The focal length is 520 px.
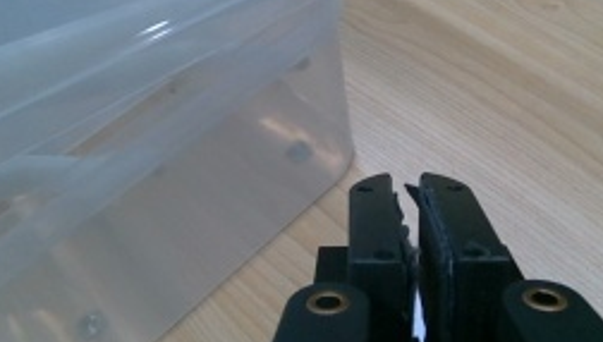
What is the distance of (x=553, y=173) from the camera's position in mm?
230

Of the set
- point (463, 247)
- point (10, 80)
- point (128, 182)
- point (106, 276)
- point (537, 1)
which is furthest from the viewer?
point (537, 1)

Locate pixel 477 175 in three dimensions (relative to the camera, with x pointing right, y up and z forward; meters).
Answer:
(0.083, -0.002, 0.238)

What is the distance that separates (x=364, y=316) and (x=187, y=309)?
6.83 inches

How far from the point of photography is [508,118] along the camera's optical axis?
0.252 meters

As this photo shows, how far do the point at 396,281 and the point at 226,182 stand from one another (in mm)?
126

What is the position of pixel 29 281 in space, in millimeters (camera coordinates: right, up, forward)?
(-76, -31, 156)

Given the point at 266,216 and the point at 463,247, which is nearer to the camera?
the point at 463,247

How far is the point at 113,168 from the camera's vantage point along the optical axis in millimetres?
149

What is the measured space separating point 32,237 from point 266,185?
90 mm

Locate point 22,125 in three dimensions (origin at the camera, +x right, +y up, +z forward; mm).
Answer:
(-66, 11, 132)

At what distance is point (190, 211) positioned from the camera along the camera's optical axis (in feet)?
0.623

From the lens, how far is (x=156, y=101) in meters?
0.147

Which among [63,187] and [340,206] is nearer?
[63,187]

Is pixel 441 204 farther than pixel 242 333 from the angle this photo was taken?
No

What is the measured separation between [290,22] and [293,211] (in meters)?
0.099

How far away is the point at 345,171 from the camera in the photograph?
252 mm

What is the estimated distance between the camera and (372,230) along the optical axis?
0.280 ft

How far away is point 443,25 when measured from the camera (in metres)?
0.296

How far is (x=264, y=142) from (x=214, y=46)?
53 mm

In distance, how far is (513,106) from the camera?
256 millimetres

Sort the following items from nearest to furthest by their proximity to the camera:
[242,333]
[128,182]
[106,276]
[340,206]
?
[128,182] < [106,276] < [242,333] < [340,206]
